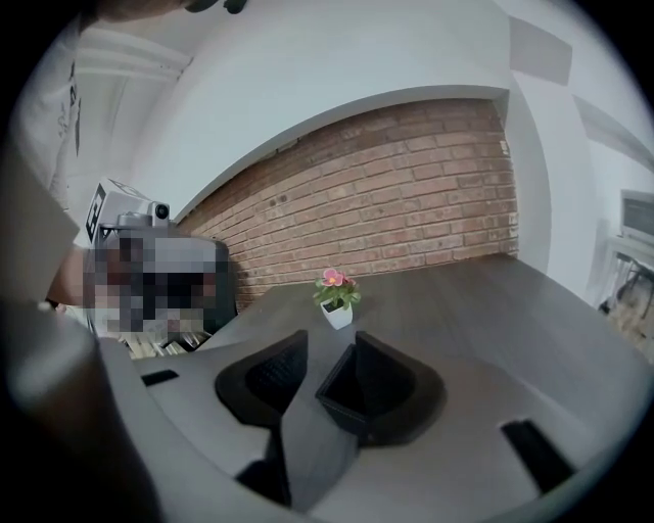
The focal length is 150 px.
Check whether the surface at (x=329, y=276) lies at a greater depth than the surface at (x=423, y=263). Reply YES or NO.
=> NO
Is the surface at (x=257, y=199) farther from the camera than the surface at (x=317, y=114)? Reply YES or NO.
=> YES
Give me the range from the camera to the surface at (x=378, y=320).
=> 16.4 inches
